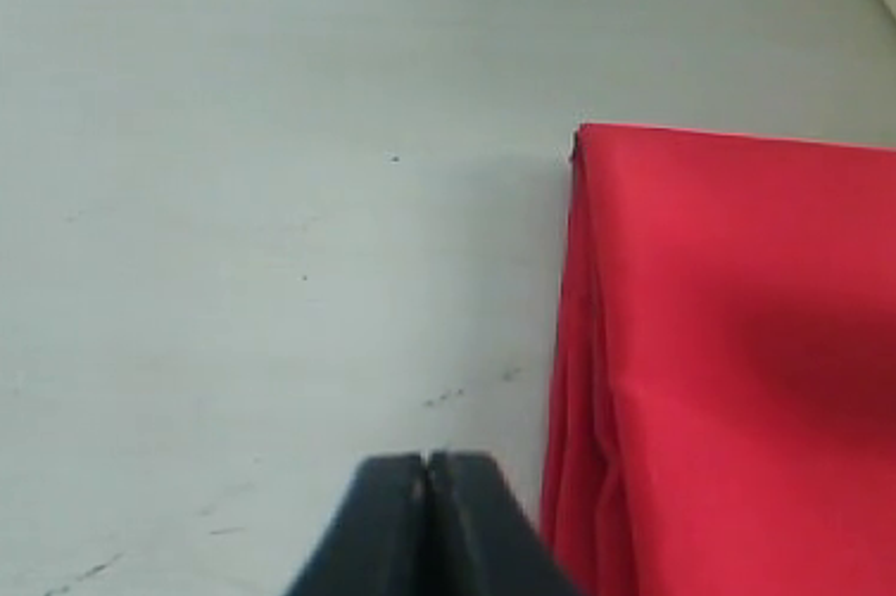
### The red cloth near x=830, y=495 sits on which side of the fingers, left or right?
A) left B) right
B)

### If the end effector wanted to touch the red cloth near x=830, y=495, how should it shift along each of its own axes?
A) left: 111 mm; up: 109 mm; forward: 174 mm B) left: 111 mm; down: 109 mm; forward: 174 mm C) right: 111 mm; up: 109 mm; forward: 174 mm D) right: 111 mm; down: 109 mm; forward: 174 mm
D)

